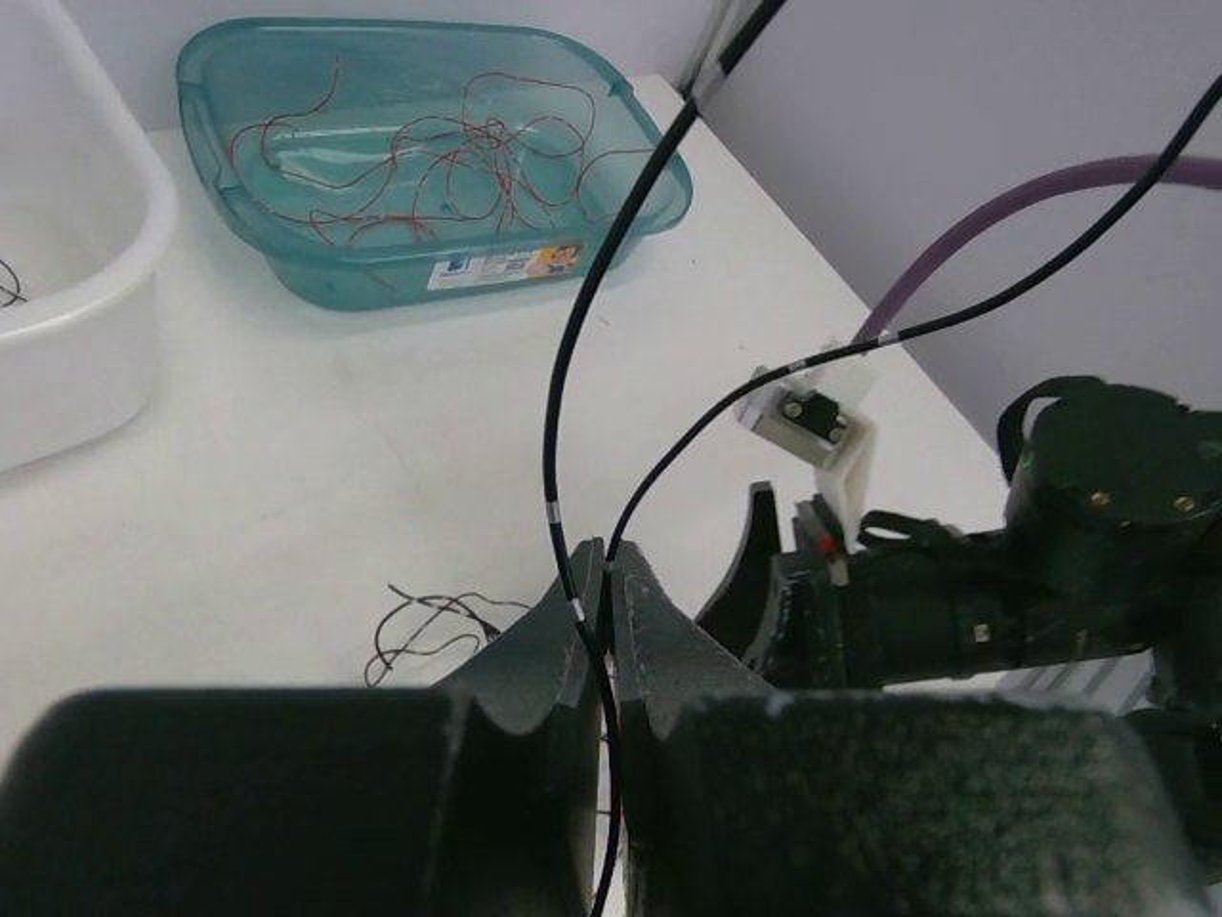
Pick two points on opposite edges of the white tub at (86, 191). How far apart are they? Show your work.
Physical span ≈ 21.3 cm
Edges: (88, 48), (88, 438)
Span in the image = 438 − 48 = 390 px
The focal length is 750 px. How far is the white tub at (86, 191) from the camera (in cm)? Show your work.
Depth = focal length × physical span / span in the image = 750 × 21.3 / 390 = 41.0 cm
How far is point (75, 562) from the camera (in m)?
0.406
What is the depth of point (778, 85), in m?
0.823
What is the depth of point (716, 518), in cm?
56.7
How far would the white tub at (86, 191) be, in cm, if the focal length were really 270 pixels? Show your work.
Depth = focal length × physical span / span in the image = 270 × 21.3 / 390 = 14.7 cm
